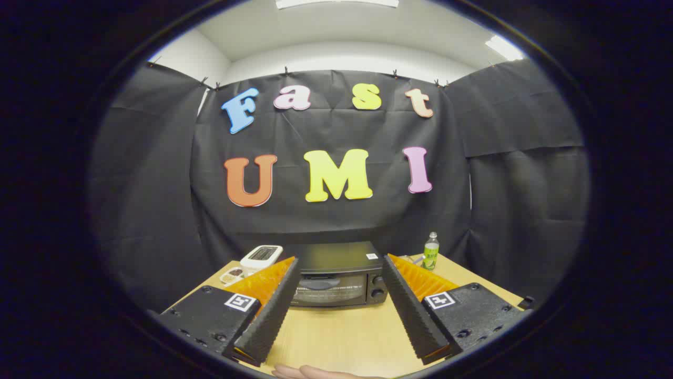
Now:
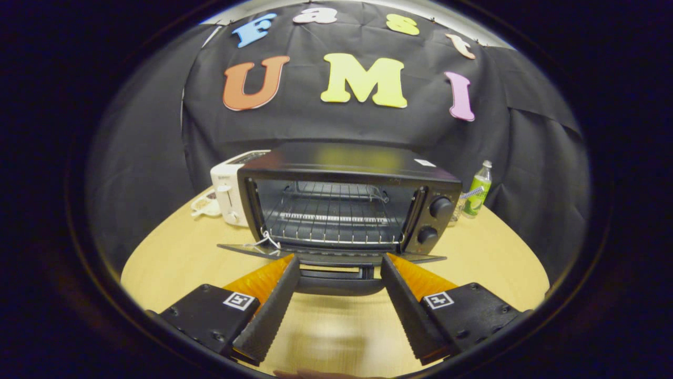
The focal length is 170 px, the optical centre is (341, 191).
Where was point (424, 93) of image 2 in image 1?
[386, 179]
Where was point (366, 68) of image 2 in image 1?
[337, 165]
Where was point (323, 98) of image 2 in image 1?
[307, 199]
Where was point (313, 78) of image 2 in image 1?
[298, 179]
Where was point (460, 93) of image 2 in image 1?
[417, 168]
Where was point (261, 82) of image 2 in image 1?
[257, 182]
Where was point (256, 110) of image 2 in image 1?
[257, 208]
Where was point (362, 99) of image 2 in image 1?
[336, 196]
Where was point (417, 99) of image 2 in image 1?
[380, 186]
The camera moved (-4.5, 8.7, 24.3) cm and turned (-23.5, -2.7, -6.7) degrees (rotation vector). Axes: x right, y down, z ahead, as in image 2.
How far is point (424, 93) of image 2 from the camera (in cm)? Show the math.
Same point in image 1: (386, 179)
Lens distortion: too large to triangulate
Depth by eye ≈ 52.5 cm
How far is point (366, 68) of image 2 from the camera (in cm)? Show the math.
Same point in image 1: (337, 165)
Lens distortion: too large to triangulate
Depth by eye ≈ 49.5 cm
